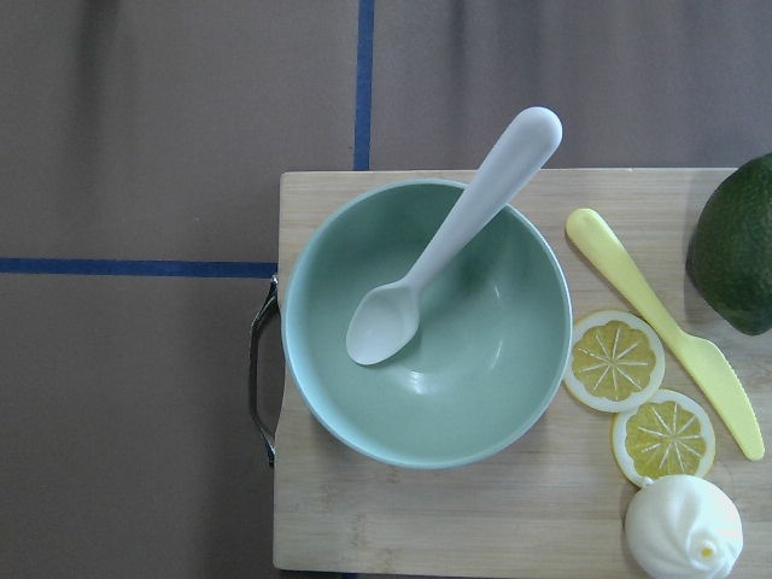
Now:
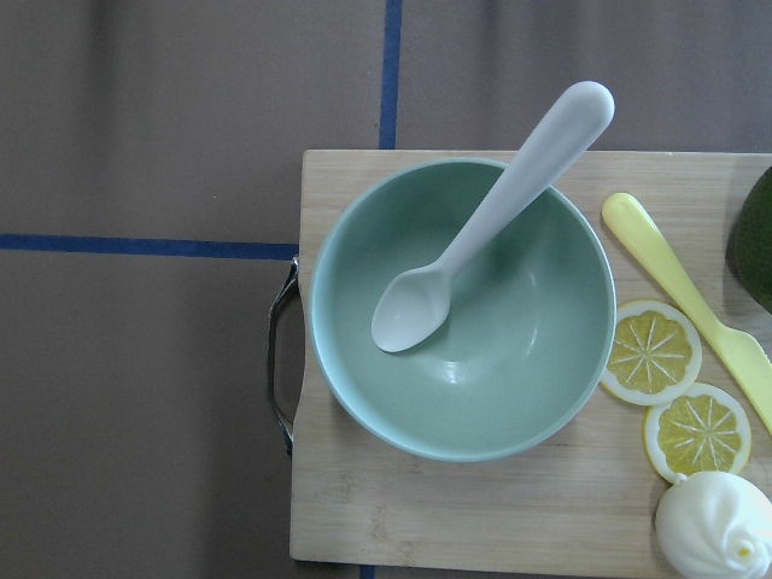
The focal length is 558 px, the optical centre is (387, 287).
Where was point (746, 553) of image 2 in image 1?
[708, 553]
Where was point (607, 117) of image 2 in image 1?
[556, 140]
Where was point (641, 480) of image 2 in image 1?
[610, 485]
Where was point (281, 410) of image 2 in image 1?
[263, 424]
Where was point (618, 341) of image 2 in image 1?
[584, 351]
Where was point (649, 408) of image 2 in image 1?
[616, 414]
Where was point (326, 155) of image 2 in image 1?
[302, 177]
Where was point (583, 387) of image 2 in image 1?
[542, 396]
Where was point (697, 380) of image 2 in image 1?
[661, 387]
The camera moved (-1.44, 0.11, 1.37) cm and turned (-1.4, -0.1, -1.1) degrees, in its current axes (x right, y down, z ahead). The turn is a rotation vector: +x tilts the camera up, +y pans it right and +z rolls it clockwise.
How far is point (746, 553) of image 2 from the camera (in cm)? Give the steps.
Same point in image 1: (708, 553)
Lens distortion: small
Without the rotation = (708, 553) rotated by (1.4, 0.1, 1.1) degrees = (701, 543)
Disparity in x = 701 - 746 = -45 px
Pixels from centre = 701 - 387 = 314 px
Depth = (focal length * move right - pixels from centre * move ahead) / disparity = (558 * (-1.44) - 314 * 1.37) / (-45) = (-803.52 - 430.18) / (-45) = -1233.7 / (-45) = 27.4 cm
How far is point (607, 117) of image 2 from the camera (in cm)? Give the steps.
Same point in image 1: (556, 140)
Lens distortion: small
Without the rotation = (556, 140) rotated by (1.4, 0.1, 1.1) degrees = (561, 129)
Disparity in x = 561 - 607 = -46 px
Pixels from centre = 561 - 387 = 174 px
Depth = (focal length * move right - pixels from centre * move ahead) / disparity = (558 * (-1.44) - 174 * 1.37) / (-46) = (-803.52 - 238.38) / (-46) = -1041.9 / (-46) = 22.7 cm
